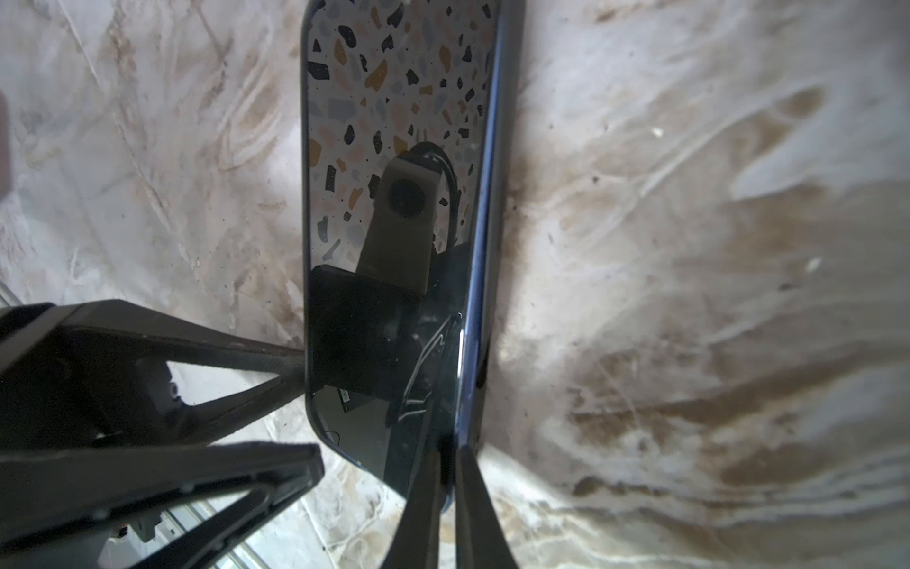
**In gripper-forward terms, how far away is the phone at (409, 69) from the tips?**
4.5 cm

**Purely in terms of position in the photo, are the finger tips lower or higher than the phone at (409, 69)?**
lower

